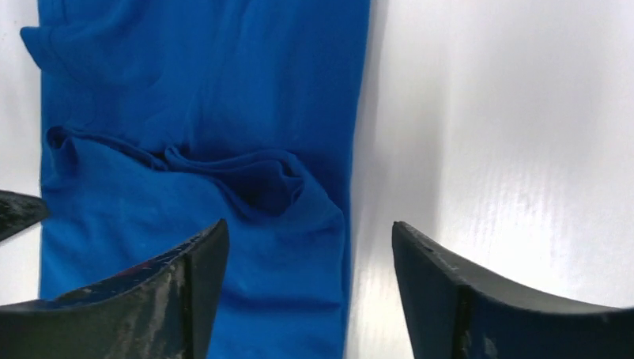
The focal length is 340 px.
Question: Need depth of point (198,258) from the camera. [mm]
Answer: Approximately 108 millimetres

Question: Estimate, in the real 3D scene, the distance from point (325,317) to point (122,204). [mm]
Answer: Approximately 159 millimetres

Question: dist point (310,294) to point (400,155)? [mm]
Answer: Approximately 95 millimetres

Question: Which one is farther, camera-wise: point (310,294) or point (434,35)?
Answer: Point (310,294)

